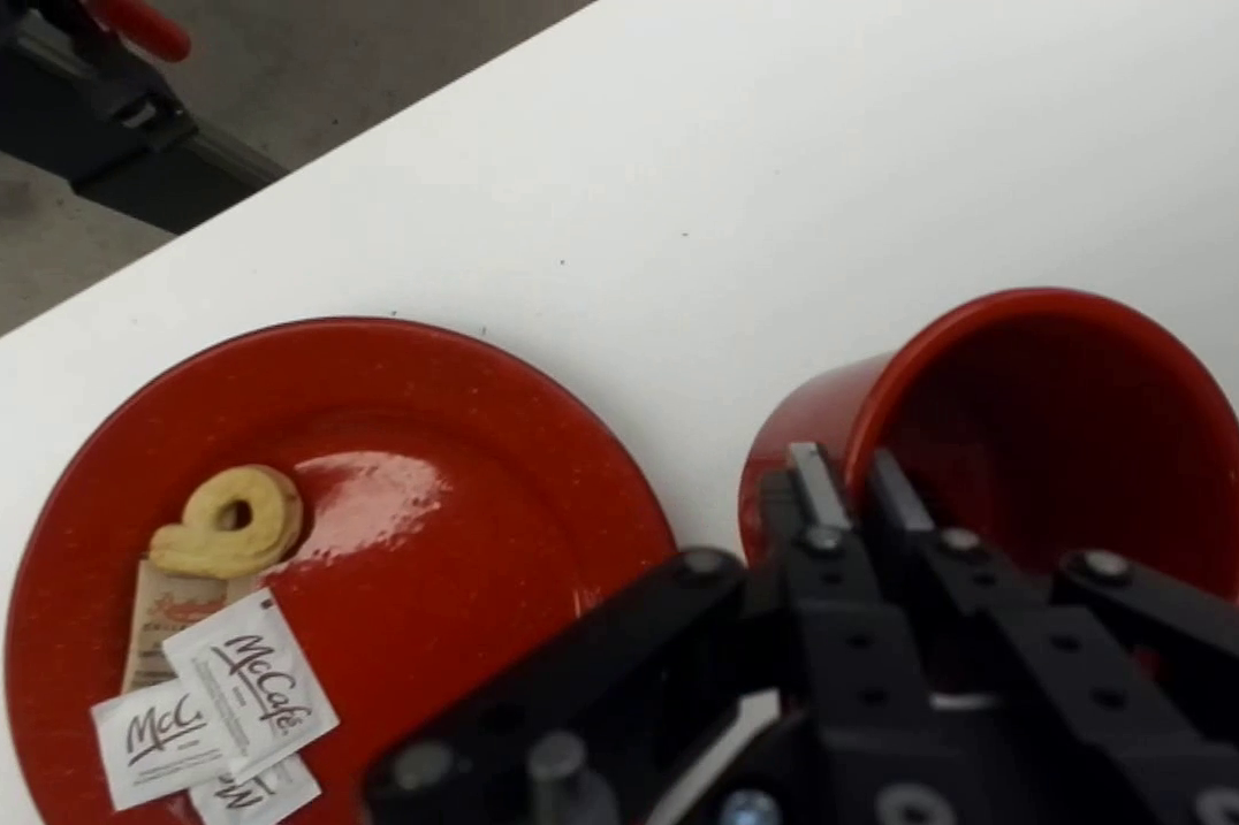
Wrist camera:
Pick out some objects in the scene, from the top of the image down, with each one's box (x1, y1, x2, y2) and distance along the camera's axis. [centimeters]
- brown paper packet: [122, 559, 257, 694], 33.2 cm
- white sugar packet: [162, 589, 339, 782], 33.4 cm
- white sugar packet: [91, 680, 227, 811], 32.9 cm

